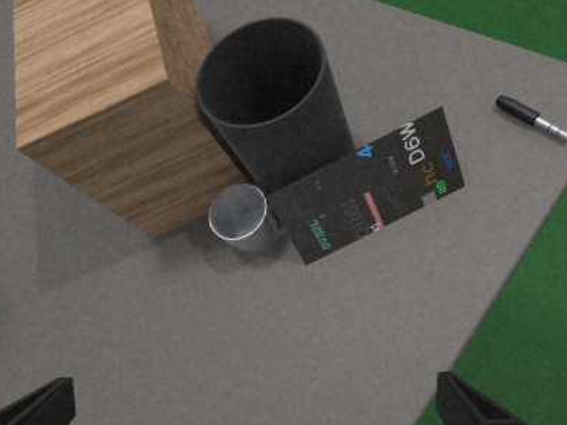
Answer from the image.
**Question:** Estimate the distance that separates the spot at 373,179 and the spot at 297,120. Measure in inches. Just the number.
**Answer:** 3.3

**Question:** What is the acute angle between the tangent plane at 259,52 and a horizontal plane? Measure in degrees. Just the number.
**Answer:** 90

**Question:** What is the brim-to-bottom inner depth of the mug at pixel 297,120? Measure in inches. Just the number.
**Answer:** 4.5

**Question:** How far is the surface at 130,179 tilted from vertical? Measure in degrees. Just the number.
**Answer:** 0

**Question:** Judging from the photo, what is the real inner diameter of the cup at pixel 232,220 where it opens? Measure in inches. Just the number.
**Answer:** 1.8

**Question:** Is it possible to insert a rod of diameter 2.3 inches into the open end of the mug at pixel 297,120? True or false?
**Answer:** true

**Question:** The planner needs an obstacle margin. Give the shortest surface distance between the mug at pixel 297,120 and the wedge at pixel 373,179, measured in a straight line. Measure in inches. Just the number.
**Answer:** 0.3

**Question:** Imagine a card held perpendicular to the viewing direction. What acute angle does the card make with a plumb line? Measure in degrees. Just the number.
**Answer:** 59

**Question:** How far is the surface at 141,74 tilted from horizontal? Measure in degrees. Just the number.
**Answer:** 0

